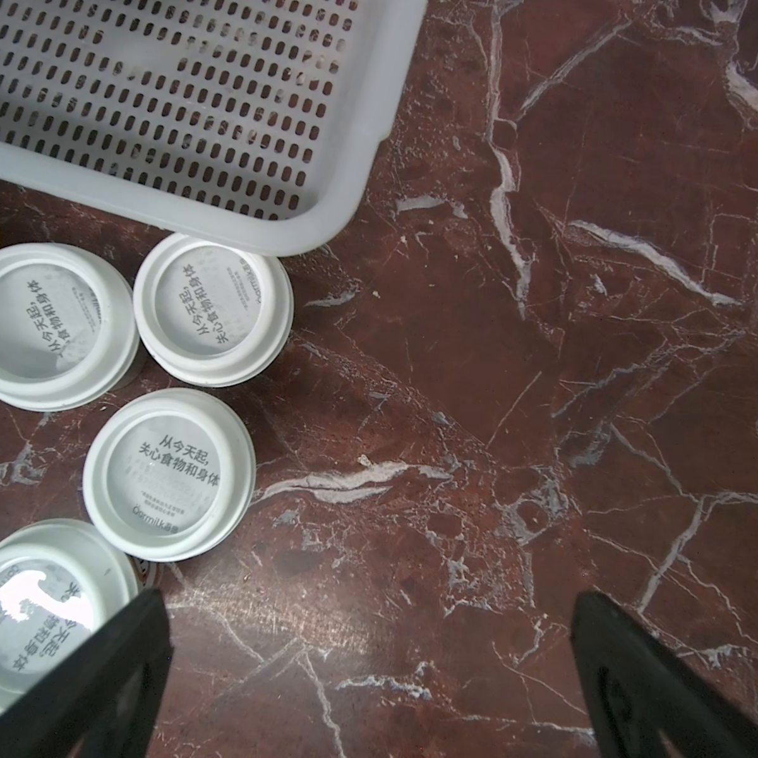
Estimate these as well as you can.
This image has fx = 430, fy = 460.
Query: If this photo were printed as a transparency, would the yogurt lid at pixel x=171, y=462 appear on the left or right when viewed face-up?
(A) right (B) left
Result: B
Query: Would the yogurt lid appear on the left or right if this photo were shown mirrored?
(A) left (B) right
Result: B
